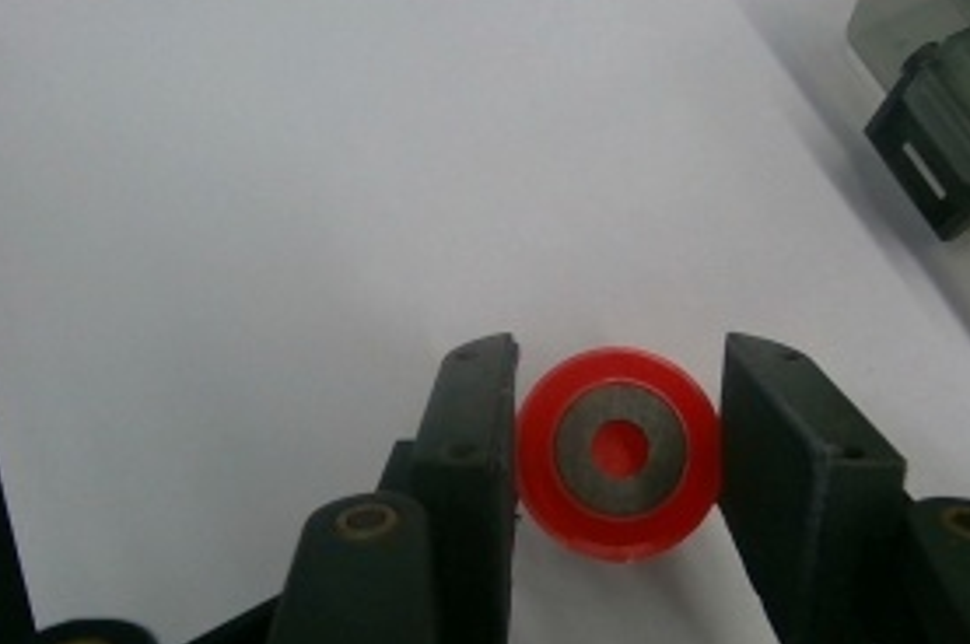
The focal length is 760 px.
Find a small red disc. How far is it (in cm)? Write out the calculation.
Position in the image: (618, 425)
Edges: (619, 348), (619, 561)
Span in the image = 561 - 348 = 213 px
Actual span ≈ 2.5 cm
Depth = focal length · actual span / span in the image = 760 · 2.5 / 213 = 8.9 cm
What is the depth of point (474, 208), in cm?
15.2
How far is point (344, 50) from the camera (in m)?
0.165
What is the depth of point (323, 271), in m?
0.150
